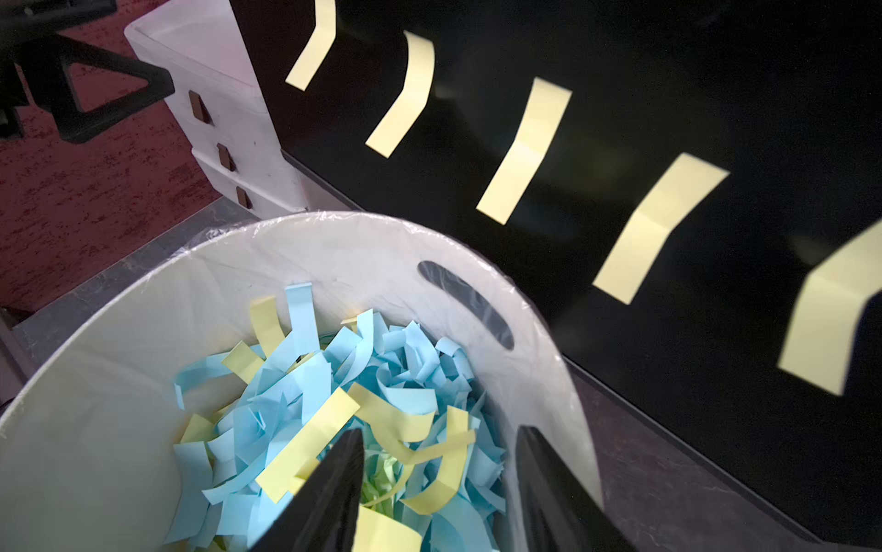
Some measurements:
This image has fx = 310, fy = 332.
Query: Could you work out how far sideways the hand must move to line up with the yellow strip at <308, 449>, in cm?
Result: left 8.5 centimeters
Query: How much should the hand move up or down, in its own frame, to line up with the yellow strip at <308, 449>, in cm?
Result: down 10.0 centimeters
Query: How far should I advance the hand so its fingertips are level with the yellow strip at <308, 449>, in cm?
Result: 6.9 centimeters
